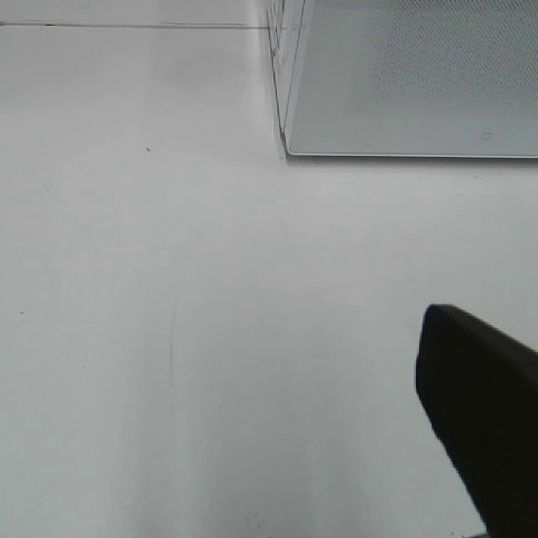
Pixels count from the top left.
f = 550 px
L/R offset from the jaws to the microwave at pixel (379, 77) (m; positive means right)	0.148
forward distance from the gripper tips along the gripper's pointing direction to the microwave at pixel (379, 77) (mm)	364
